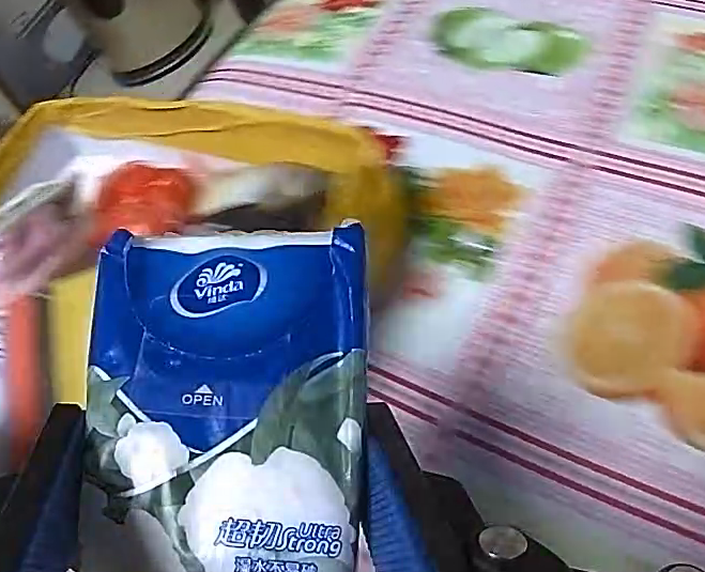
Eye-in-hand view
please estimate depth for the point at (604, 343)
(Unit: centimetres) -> Somewhere near 21.8 centimetres.
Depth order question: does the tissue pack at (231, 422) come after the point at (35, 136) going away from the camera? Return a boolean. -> false
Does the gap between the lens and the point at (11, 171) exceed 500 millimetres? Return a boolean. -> false
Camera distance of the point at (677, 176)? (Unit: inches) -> About 9.6 inches.
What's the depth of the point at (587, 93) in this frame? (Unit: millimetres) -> Roughly 282 millimetres.
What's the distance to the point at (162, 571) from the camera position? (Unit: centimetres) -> I'd estimate 10.1 centimetres.
